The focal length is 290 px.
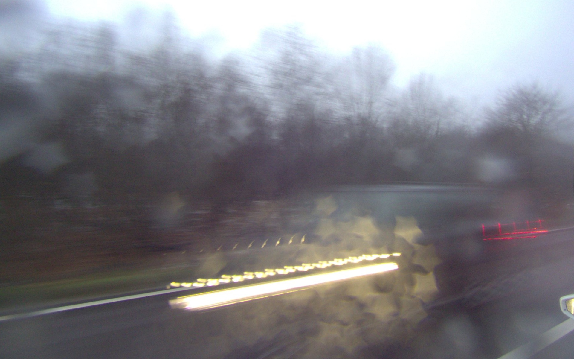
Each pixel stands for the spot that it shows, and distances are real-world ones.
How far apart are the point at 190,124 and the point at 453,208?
29.0ft

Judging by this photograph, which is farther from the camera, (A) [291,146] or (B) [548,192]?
(B) [548,192]

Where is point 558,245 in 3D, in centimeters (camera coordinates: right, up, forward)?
(439, -100, 479)

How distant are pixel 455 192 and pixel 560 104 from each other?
101 feet

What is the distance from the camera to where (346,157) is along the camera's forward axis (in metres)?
20.5

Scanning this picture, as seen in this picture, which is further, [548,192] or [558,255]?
[548,192]

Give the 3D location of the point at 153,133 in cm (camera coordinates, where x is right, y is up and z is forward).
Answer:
(-371, 127, 804)

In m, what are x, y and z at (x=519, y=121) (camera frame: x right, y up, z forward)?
(20.99, 5.22, 26.83)

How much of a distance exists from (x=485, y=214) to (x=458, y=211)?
98cm

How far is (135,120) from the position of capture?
796 cm

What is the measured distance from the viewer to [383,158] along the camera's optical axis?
65.2 feet

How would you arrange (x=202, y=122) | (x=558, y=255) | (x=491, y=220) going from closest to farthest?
1. (x=491, y=220)
2. (x=558, y=255)
3. (x=202, y=122)

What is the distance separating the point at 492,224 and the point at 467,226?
34 cm

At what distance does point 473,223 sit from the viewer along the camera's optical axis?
3639 mm

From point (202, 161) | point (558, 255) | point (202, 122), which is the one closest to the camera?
point (558, 255)

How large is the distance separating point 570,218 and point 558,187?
16899 millimetres

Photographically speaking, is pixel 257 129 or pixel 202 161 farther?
pixel 257 129

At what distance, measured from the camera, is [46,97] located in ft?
40.0

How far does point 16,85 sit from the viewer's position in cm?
1418

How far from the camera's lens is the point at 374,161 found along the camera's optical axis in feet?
66.2

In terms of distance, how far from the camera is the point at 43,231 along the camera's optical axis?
413 inches

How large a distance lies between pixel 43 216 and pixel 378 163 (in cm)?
1762

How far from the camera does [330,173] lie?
18365 mm
